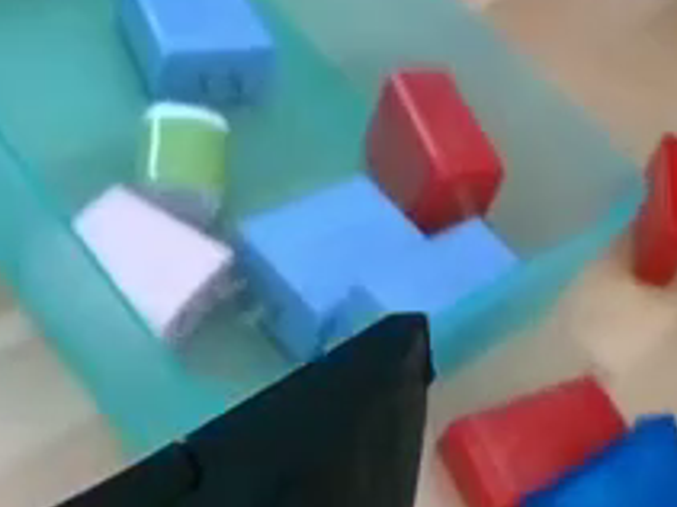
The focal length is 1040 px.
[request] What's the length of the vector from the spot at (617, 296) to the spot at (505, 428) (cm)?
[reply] That's roughly 10.5 cm.
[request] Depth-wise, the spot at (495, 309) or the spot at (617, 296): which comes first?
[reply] The spot at (495, 309), by the look of it.
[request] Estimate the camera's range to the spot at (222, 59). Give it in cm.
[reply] Depth: 41.5 cm.
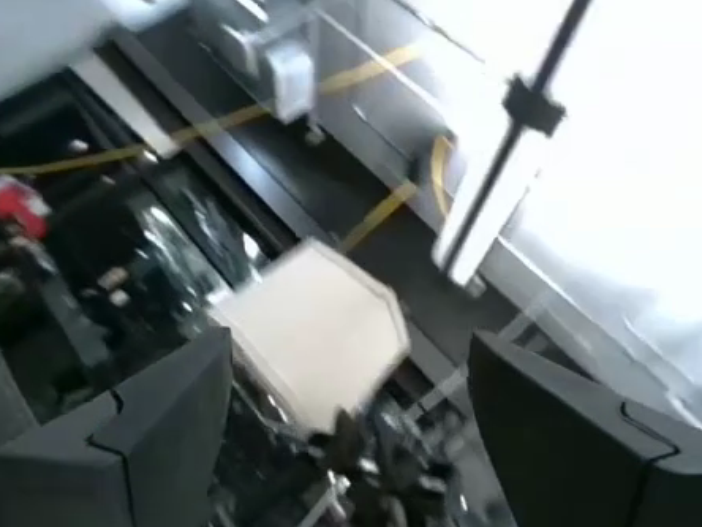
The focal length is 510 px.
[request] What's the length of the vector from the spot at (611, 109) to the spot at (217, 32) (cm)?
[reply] That's roughly 295.1 cm.
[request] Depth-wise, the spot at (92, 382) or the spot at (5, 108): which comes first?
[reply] The spot at (92, 382), by the look of it.
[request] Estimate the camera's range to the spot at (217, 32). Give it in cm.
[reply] Depth: 396.7 cm.
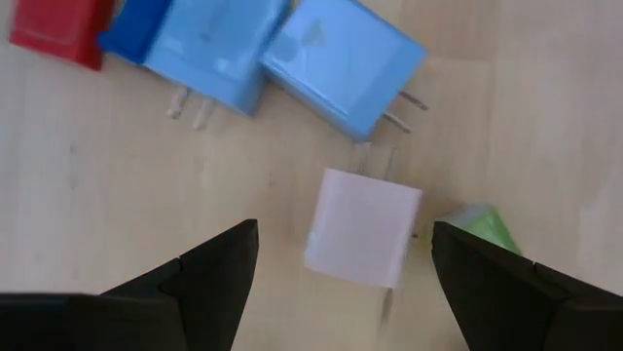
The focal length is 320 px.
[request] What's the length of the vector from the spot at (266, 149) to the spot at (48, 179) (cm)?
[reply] That's roughly 11.5 cm.
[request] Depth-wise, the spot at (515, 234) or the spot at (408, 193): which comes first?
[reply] The spot at (408, 193), by the look of it.
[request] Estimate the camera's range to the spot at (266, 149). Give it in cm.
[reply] Depth: 16.1 cm.
